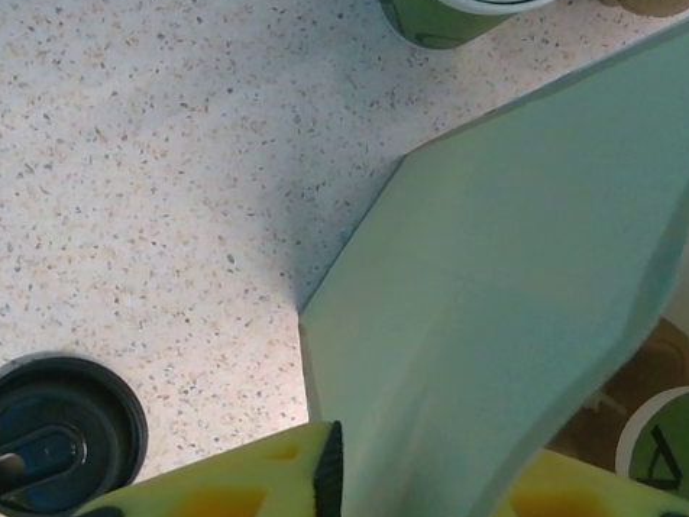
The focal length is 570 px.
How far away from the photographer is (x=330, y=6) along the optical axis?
1.017ft

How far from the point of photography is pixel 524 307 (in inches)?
3.12

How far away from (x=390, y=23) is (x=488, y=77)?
0.065 meters

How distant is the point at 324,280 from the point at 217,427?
10.3 centimetres

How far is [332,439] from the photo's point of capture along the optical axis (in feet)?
0.276

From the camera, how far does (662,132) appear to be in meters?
0.069

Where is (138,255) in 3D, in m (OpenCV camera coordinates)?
(-0.111, -0.002, 0.312)

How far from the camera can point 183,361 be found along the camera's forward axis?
12.54 inches

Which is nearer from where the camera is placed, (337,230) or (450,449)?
(450,449)

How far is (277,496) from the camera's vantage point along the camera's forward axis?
67 mm

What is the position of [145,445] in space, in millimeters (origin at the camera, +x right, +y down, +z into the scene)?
(-109, 102, 318)

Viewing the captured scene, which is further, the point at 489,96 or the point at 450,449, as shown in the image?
the point at 489,96

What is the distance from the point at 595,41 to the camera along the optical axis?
1.069 ft

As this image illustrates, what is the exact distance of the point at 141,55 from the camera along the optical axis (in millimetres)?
303

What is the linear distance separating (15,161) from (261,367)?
169 mm

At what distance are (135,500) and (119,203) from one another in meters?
0.266
